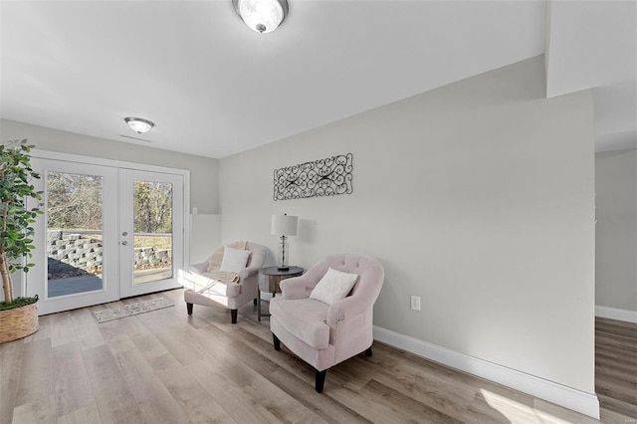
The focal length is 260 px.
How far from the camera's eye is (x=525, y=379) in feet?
5.94

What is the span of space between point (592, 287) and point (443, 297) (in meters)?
0.92

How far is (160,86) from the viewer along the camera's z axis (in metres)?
2.26

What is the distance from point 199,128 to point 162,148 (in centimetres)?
141

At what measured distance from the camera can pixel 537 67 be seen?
181 cm

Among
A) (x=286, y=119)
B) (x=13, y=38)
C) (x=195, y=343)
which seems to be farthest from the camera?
(x=286, y=119)

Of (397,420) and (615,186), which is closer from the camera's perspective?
(397,420)

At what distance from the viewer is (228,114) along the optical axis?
9.53 feet

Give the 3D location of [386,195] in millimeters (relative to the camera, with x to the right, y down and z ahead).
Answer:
(686, -165, 2578)

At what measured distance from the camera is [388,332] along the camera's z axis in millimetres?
2527

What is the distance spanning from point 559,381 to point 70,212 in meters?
5.39

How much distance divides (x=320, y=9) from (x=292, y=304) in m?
2.15

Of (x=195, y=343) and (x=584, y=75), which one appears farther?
(x=195, y=343)

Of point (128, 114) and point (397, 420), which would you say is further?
point (128, 114)

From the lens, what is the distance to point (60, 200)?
3.40 meters

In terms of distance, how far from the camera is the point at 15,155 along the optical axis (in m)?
2.73

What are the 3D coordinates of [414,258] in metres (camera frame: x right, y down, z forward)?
(0.89, 0.43, 2.38)

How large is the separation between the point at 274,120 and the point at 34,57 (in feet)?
6.40

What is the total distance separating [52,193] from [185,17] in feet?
11.2

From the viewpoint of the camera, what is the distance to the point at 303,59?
6.17 feet

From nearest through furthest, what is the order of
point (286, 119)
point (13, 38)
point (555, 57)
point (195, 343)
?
point (555, 57) < point (13, 38) < point (195, 343) < point (286, 119)

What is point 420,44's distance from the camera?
5.60 ft

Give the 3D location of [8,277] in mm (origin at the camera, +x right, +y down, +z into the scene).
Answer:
(-3391, 713, 2803)
